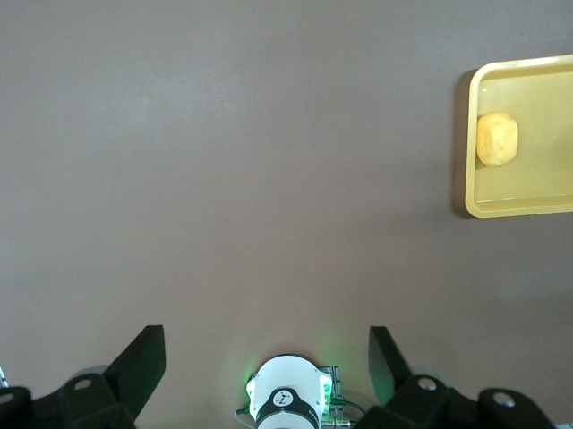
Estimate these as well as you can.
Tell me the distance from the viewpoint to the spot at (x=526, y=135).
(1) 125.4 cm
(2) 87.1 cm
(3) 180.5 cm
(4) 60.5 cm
(4) 60.5 cm
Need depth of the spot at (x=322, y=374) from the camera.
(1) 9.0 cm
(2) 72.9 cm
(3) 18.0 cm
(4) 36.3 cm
(2) 72.9 cm
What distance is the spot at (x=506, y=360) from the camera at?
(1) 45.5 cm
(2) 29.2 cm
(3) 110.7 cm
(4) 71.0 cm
(4) 71.0 cm
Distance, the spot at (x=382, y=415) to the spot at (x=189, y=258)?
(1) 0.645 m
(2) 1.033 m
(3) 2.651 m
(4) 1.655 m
(1) 0.645 m
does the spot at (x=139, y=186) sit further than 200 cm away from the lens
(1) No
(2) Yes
(1) No
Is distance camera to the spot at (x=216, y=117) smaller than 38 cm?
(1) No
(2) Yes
(1) No
